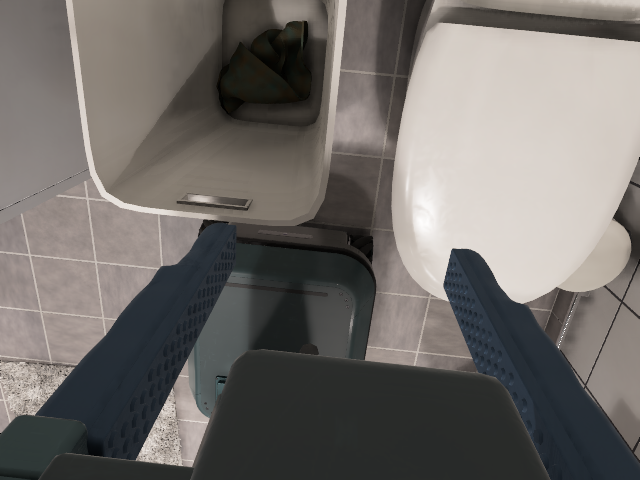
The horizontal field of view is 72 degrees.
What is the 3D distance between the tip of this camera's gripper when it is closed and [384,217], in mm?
1062

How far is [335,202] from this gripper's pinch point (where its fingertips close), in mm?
1042

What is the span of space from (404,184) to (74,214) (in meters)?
1.012

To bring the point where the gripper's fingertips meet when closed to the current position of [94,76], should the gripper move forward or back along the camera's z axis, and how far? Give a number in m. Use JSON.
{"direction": "forward", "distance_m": 0.403}

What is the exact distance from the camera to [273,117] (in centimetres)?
109.7

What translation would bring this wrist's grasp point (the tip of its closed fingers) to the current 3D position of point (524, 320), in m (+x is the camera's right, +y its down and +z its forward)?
(0.048, 0.016, -0.048)

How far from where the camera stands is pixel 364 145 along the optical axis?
44.78 inches

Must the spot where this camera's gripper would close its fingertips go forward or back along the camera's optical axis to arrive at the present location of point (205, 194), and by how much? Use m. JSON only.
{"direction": "forward", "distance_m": 0.496}

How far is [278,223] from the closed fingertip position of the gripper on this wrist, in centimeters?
45.0

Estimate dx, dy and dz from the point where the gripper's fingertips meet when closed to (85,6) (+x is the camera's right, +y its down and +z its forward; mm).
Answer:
(-296, -292, 368)

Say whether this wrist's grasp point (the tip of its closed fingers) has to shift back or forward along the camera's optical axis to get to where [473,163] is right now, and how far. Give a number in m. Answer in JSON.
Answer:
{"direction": "forward", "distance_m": 0.509}

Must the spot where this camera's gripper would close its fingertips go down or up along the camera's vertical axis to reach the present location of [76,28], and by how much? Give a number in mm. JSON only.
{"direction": "up", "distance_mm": 260}

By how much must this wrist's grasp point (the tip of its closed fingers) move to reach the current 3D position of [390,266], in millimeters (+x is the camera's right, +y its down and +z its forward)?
(197, 71, 1106)

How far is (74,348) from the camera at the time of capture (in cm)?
146.0

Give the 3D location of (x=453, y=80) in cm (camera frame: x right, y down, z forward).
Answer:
(19.3, -23.1, 63.3)

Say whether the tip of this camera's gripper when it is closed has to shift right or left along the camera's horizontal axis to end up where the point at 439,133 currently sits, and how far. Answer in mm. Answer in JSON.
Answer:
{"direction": "right", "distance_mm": 173}

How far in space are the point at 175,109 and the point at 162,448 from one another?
1.324m

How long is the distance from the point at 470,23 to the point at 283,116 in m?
0.549

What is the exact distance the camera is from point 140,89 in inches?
27.20

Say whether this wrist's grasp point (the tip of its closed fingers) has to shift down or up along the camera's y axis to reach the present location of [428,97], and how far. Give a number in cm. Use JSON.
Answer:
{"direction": "up", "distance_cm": 21.6}
